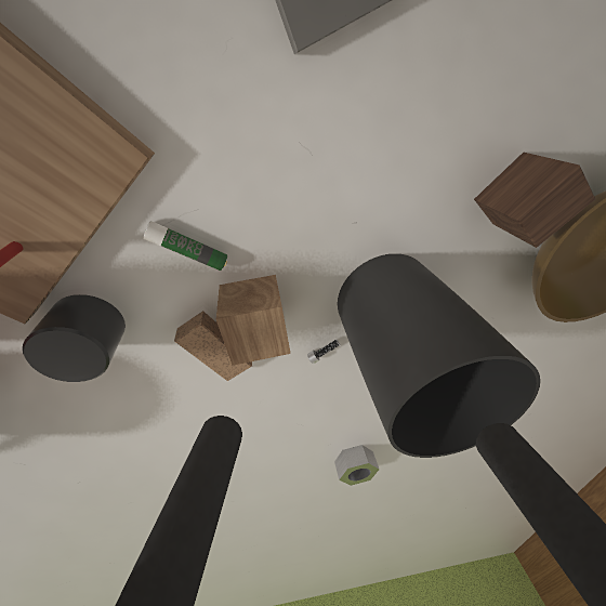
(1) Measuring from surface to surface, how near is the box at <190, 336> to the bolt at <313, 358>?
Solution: approximately 4.2 cm
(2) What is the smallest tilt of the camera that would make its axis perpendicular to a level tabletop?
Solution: approximately 36°
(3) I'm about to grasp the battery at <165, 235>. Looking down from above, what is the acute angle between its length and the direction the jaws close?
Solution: approximately 31°
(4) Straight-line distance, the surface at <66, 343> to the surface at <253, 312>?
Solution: approximately 10.0 cm
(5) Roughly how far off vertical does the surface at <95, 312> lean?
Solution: approximately 0°
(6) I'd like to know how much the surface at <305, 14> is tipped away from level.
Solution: approximately 0°
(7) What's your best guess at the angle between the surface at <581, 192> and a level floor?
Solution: approximately 0°
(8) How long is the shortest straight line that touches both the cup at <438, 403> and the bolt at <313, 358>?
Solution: approximately 1.2 cm
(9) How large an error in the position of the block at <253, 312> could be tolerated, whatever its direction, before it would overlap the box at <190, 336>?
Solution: approximately 0.5 cm
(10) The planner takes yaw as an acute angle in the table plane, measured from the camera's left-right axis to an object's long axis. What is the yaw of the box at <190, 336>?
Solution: approximately 57°
